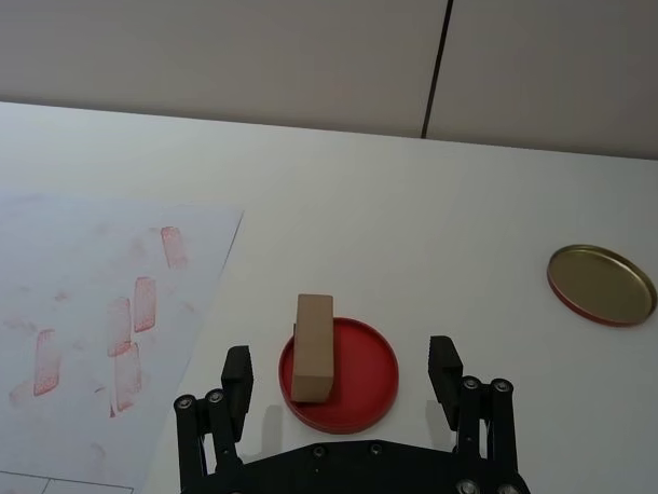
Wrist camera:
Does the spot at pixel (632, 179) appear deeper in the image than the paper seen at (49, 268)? yes
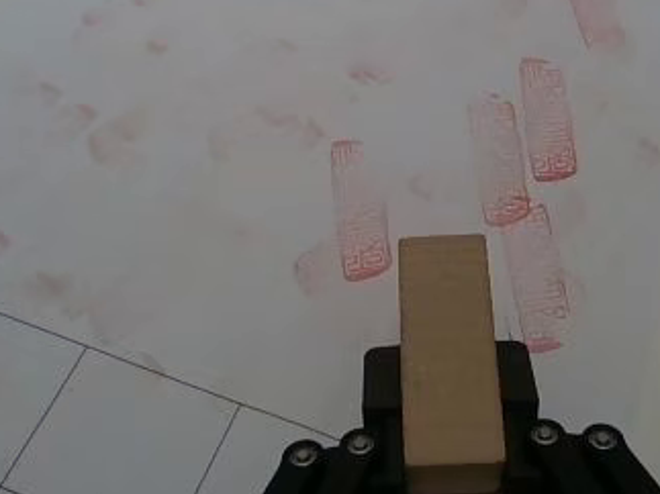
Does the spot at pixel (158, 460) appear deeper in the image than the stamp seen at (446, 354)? yes
